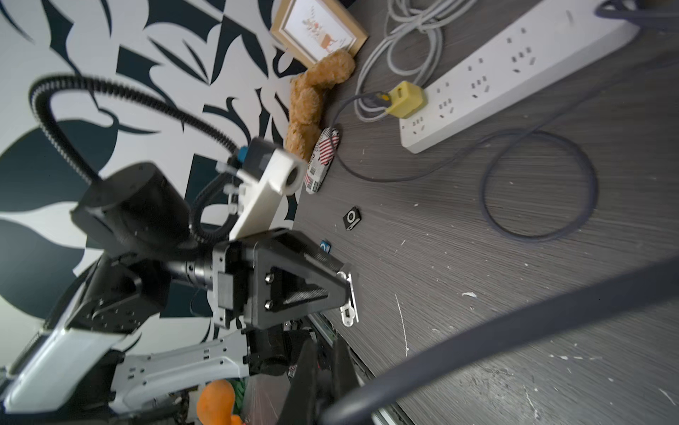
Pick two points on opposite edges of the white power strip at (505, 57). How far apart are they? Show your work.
Physical size ≈ 7.6 cm
Edge pixels: (494, 37), (525, 96)
Size in the image = √((525 - 494)² + (96 - 37)²) = 67 px
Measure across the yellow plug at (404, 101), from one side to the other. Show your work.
Physical size ≈ 4.2 cm
Edge pixels: (394, 88), (413, 112)
Size in the image = √((413 - 394)² + (112 - 88)²) = 31 px
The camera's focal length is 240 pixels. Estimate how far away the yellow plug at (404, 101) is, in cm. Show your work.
Distance = focal length × physical size / size in the image = 240 × 4.2 / 31 = 32.5 cm
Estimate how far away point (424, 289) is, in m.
0.329
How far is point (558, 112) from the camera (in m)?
0.238
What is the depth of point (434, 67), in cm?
36.9
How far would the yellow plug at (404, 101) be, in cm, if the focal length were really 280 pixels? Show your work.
Distance = focal length × physical size / size in the image = 280 × 4.2 / 31 = 37.9 cm
